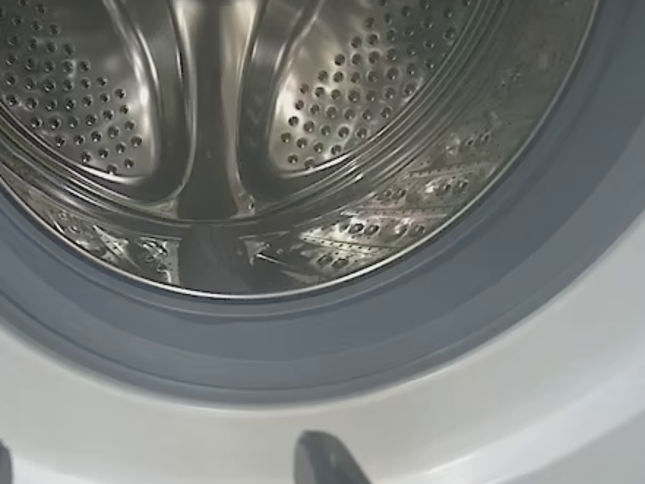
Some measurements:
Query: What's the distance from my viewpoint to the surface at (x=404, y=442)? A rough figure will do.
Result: Roughly 14 inches from the viewpoint.
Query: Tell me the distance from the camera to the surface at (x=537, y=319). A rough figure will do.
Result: Approximately 14 inches.
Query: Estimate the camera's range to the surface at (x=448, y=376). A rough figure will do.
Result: 14 inches.
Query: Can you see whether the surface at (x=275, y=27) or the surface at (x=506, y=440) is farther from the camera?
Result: The surface at (x=275, y=27), I'd say.
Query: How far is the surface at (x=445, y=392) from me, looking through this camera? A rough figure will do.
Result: About 14 inches.
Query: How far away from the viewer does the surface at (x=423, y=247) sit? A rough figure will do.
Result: 14 inches, roughly.
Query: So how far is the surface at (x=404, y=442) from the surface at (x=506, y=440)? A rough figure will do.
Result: Around 2 inches, point to point.
